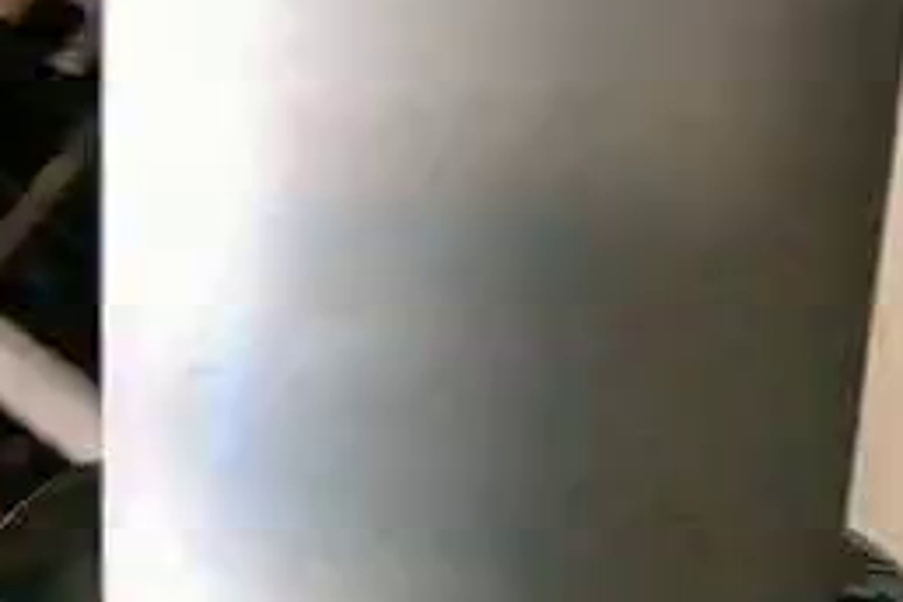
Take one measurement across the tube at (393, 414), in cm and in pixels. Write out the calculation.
Real size ~ 3.9 cm
Endpoints: (111, 413), (853, 418)
Apparent size = sqrt((853 - 111)**2 + (418 - 413)**2) = 742 px
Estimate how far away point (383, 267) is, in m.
0.064
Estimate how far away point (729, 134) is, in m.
0.062
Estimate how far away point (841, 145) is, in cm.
6.5
